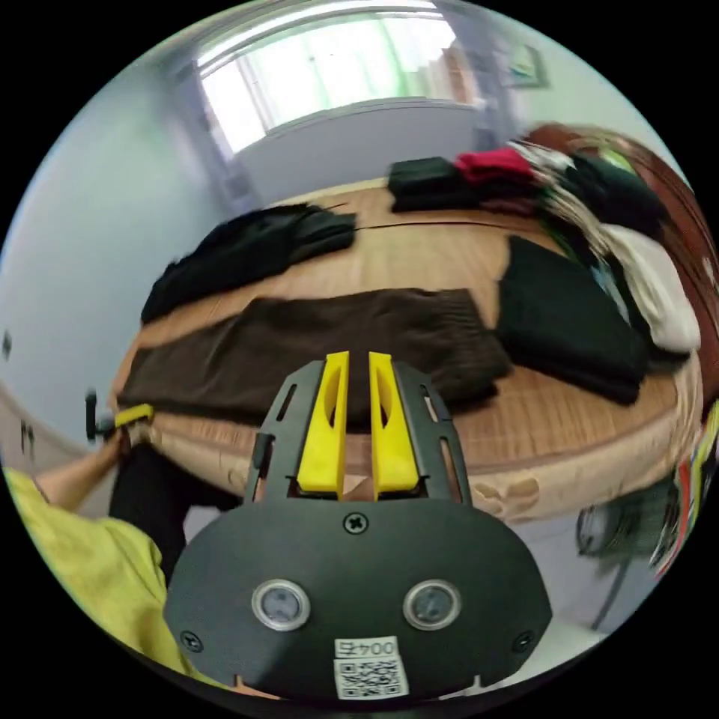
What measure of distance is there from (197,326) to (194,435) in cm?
41.5

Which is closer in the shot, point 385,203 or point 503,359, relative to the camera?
point 503,359

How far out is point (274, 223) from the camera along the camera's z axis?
595mm

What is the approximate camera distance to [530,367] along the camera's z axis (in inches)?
11.34

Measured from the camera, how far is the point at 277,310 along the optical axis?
17.41 inches

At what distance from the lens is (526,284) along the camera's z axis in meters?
0.30

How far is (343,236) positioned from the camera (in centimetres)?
59.2

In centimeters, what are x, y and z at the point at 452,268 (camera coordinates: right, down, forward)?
(23.2, -24.3, 46.2)

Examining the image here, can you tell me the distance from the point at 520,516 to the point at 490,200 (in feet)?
3.33

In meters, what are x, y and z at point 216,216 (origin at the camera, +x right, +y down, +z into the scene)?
(-1.479, -1.517, 1.502)

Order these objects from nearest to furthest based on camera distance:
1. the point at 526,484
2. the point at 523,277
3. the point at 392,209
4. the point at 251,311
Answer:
1. the point at 526,484
2. the point at 523,277
3. the point at 251,311
4. the point at 392,209

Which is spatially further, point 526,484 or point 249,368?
point 249,368

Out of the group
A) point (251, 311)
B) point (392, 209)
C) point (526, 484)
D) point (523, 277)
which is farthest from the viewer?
point (392, 209)

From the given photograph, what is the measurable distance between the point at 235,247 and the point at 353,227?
0.42 m

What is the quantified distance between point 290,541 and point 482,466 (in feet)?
0.95

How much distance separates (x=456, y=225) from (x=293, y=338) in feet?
2.12

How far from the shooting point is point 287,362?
378mm

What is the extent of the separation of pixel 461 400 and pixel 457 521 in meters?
0.28

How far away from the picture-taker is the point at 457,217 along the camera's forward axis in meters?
0.60

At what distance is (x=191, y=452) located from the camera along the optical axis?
1.118 feet

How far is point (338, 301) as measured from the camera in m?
0.43

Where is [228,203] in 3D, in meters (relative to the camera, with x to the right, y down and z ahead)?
(-1.430, -1.745, 1.569)
